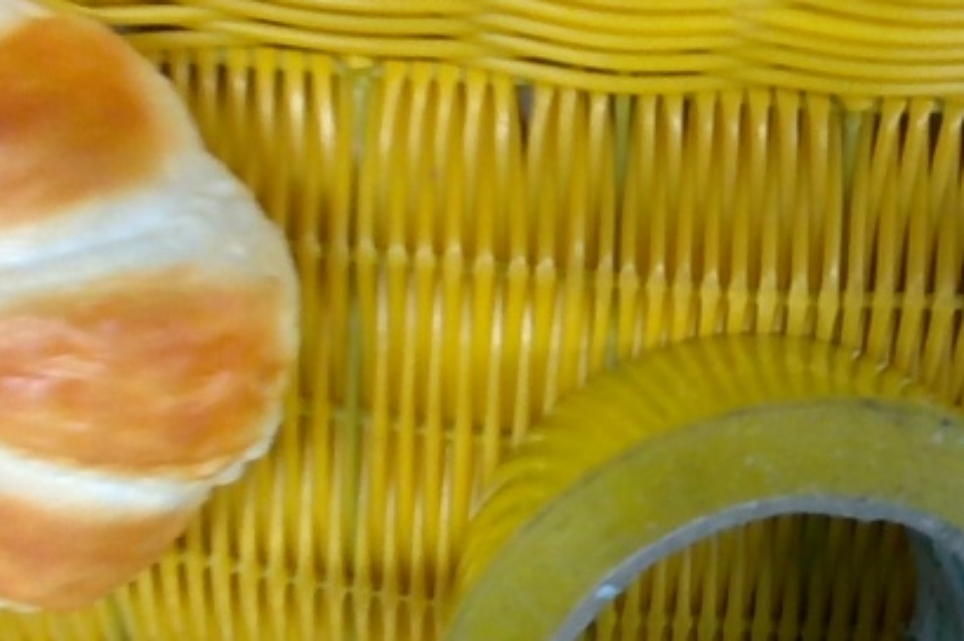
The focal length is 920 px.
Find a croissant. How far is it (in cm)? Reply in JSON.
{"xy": [43, 295], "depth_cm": 12.3}
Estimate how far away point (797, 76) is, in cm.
15.4
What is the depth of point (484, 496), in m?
0.175
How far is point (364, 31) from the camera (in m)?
0.151
